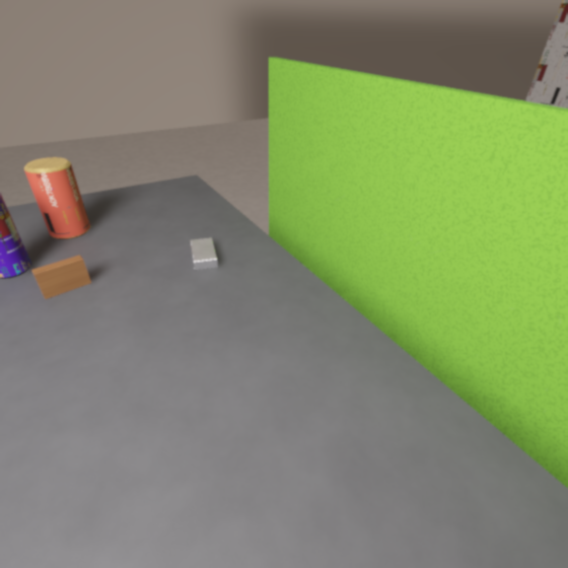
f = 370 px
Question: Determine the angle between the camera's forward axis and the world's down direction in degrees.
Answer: 54 deg

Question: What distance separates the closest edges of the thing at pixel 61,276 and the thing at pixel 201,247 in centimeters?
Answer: 14.6 centimetres

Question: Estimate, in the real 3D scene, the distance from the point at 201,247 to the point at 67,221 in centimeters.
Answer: 23.5 centimetres

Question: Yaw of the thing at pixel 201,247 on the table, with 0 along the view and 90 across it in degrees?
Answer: 17 deg

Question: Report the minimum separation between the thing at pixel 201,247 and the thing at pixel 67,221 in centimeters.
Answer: 19.7 centimetres

